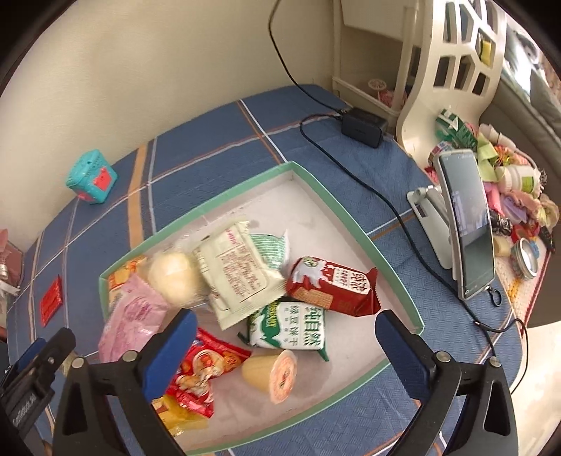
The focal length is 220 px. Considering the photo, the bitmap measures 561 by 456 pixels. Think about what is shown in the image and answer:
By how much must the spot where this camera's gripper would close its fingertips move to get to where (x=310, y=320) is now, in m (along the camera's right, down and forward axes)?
(0.020, 0.024, 0.039)

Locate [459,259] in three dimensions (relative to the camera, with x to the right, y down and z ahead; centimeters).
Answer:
(18.2, 1.2, 16.9)

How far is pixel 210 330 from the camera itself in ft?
0.616

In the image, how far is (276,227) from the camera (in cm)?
23.7

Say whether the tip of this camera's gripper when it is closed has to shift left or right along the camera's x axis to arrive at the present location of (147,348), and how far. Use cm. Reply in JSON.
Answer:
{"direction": "left", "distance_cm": 5.5}

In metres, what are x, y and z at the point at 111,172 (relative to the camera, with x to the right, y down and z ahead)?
(-0.336, -0.145, 0.300)

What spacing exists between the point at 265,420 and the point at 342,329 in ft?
0.382

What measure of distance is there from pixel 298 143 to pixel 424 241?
0.222m

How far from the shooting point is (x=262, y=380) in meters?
0.140

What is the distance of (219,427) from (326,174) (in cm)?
31.9

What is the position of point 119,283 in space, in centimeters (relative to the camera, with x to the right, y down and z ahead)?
(-17.8, 3.9, 17.9)

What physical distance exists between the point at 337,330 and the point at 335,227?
10.9 cm

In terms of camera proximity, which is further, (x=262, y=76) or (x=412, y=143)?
(x=262, y=76)

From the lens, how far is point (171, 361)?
0.072 meters

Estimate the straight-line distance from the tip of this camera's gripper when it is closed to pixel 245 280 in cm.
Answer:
4.8

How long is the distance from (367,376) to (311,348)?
0.181 feet

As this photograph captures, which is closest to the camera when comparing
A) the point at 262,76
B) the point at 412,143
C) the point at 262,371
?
the point at 262,371

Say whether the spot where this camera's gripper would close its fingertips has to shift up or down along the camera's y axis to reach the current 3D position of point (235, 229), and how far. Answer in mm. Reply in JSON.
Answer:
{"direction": "up", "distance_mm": 52}

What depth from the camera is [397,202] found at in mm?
242

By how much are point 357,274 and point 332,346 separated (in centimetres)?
7.0

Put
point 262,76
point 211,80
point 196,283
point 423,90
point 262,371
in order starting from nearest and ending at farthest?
1. point 262,371
2. point 196,283
3. point 423,90
4. point 211,80
5. point 262,76

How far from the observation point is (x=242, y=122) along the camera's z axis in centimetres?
33.4

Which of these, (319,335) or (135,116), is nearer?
(319,335)

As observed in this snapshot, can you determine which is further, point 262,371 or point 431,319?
point 431,319

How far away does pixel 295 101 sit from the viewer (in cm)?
36.0

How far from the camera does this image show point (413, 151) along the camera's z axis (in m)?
0.287

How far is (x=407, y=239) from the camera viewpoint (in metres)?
0.220
